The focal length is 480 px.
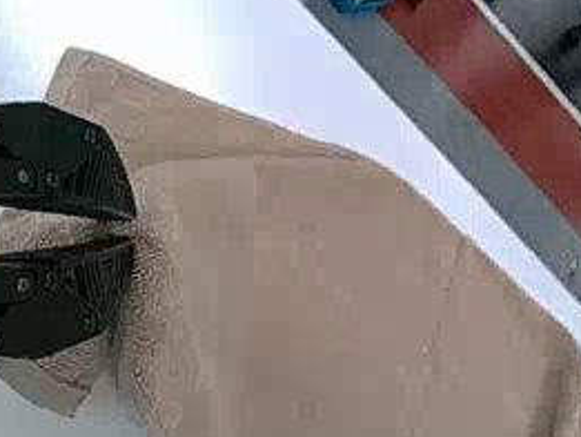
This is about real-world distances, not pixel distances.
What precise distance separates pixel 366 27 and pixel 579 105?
167.9 cm

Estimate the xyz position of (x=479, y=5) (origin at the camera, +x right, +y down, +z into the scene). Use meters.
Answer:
(1.076, -1.209, 2.734)

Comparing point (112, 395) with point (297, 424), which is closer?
point (112, 395)

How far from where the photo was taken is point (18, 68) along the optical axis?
33.6 cm

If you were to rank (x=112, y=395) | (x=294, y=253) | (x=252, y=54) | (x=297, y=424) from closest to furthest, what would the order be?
1. (x=112, y=395)
2. (x=297, y=424)
3. (x=294, y=253)
4. (x=252, y=54)

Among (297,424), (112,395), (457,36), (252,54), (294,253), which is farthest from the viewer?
(457,36)

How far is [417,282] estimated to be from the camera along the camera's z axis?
0.442m

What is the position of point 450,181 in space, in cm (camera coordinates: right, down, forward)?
(17.8, -4.1, 53.3)

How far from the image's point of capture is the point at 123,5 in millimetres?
403

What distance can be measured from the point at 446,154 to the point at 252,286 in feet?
5.936

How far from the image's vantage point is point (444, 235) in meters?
0.485

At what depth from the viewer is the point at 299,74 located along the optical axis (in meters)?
0.478

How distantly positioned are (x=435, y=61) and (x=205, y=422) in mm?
2247

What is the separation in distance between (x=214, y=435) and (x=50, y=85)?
0.853ft

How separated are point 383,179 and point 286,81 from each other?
133 millimetres

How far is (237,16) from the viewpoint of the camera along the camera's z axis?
46.6 centimetres

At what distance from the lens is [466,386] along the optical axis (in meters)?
0.421

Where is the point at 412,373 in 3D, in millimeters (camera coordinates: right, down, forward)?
(102, 129, 397)

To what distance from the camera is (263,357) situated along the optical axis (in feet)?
1.111

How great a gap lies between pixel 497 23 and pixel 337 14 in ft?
4.214

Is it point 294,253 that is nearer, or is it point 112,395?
point 112,395

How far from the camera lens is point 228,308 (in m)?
0.338

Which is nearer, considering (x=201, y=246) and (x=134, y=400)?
(x=134, y=400)
